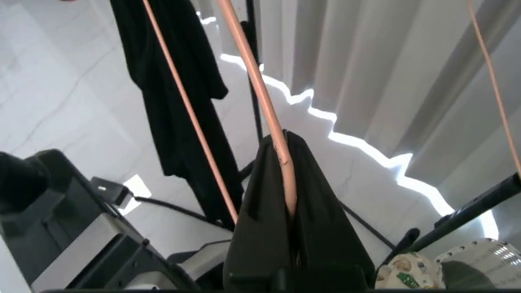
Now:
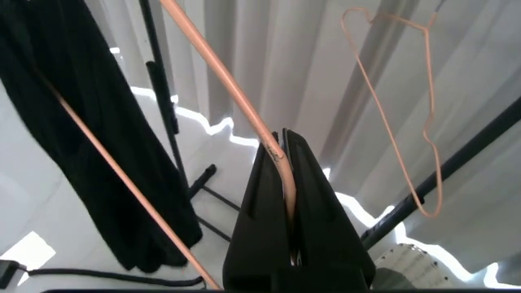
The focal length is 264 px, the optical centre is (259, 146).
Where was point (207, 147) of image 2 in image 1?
[286, 116]
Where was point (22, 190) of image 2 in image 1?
[134, 133]
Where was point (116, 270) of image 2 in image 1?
[197, 211]
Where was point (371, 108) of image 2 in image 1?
[478, 83]
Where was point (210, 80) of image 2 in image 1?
[297, 46]
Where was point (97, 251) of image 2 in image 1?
[183, 191]
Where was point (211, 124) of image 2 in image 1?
[292, 94]
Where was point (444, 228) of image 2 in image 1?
out of view
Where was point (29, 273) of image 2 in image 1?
[135, 198]
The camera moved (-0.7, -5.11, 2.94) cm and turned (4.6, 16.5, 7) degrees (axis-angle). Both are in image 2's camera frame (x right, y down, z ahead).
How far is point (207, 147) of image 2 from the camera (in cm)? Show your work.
In image 1: (286, 116)
Lens distortion: small
Without the rotation = (286, 116) rotated by (-4.6, -16.5, -7) degrees = (207, 139)
Parallax in y = 139 - 147 = -8 px, too small to triangulate
Depth ≈ 142.9 cm
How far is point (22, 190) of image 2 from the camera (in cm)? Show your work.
In image 1: (134, 133)
Lens distortion: too large to triangulate
Depth ≈ 119.2 cm
